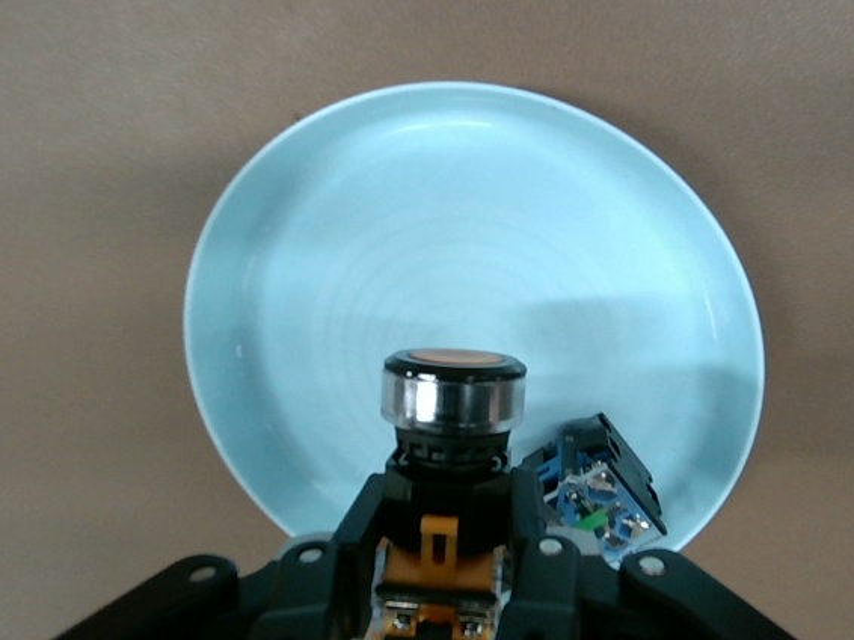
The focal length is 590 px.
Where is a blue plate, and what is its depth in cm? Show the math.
Position in the image: (444, 213)
Edge pixels: (186, 300), (758, 323)
Span in pixels = sqrt((758 - 186)^2 + (323 - 300)^2) = 572 px
Physical span: about 17.6 cm
Distance = focal length * physical span / span in pixels = 590 * 17.6 / 572 = 18.2 cm
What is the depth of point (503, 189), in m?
0.180
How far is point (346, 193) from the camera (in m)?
0.187
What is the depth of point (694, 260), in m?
0.172
